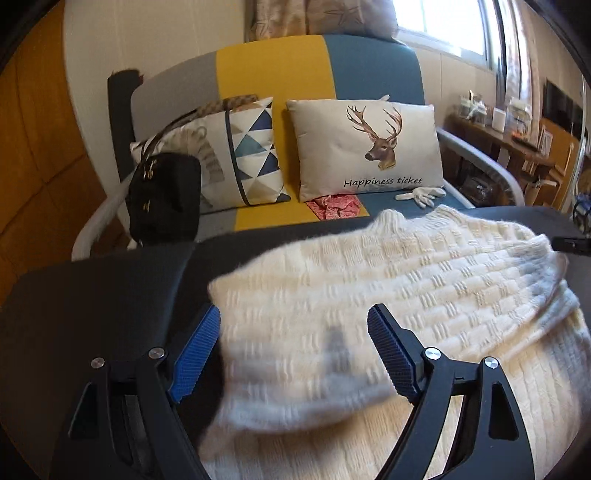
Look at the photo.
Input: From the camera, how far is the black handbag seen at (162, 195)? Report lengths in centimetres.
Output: About 53.8 centimetres
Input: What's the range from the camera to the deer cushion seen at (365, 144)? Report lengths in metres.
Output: About 0.581 metres
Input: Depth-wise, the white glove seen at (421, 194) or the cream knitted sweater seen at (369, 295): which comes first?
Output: The cream knitted sweater
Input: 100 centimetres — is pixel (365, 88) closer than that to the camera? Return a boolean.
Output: True
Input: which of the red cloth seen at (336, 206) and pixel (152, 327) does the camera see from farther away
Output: The red cloth seen at (336, 206)
